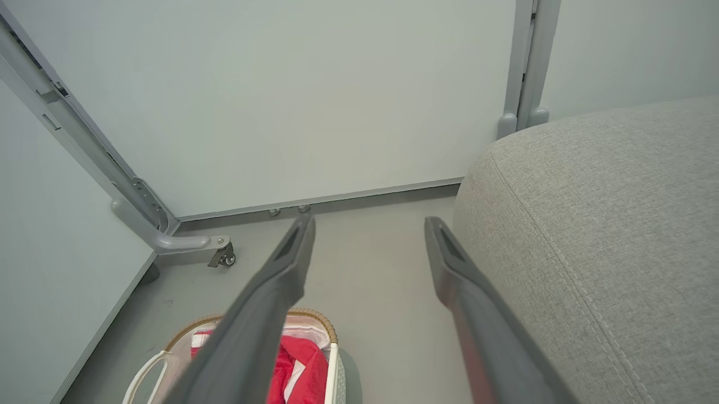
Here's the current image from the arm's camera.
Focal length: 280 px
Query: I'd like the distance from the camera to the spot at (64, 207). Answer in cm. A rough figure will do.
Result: around 54cm
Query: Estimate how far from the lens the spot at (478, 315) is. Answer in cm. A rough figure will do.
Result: around 7cm
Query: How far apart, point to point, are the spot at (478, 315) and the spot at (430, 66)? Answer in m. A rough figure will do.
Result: around 0.59m
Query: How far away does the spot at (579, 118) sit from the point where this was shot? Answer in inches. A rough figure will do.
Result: around 14in
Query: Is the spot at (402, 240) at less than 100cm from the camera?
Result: yes
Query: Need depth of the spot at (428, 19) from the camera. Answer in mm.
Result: around 506mm
